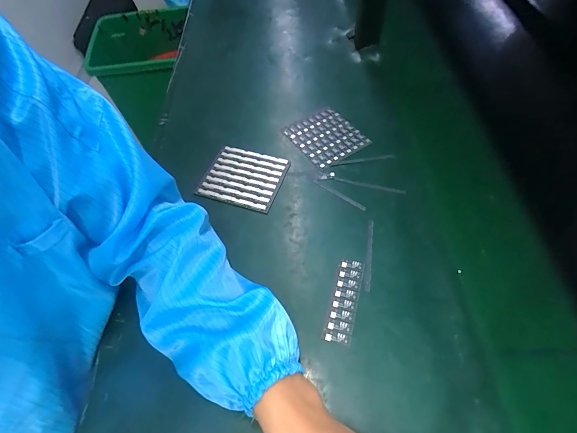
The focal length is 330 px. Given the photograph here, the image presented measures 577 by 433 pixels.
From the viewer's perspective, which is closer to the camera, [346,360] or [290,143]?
[346,360]

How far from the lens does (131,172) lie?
1.035 feet

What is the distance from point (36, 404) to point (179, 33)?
0.710 meters

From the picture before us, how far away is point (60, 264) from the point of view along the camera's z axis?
0.286 meters

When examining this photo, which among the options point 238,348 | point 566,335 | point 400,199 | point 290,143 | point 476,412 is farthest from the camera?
point 290,143

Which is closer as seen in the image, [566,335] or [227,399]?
[227,399]

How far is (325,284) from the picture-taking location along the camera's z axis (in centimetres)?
37.6

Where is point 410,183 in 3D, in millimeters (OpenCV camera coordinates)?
(163, -44, 442)

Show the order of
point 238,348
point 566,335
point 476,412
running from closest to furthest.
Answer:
point 238,348 < point 476,412 < point 566,335

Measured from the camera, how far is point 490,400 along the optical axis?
30.7 centimetres

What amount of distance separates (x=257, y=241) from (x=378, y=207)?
0.538 feet

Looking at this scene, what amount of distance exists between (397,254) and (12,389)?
37.7cm

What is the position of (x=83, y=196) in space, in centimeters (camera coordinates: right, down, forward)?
(-17.2, -1.7, 27.7)

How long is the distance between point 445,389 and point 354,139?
336 mm

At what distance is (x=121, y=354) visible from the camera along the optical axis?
0.347 meters

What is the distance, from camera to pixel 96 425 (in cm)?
30.8

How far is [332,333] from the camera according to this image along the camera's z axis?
1.130ft

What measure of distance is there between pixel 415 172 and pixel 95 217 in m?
0.383

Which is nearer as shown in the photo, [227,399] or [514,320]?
[227,399]

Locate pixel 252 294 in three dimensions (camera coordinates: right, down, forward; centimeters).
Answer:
(-3.2, 6.9, 29.3)

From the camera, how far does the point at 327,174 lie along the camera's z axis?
46.9cm

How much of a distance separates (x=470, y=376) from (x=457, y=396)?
2.4cm

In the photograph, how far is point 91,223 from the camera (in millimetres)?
296
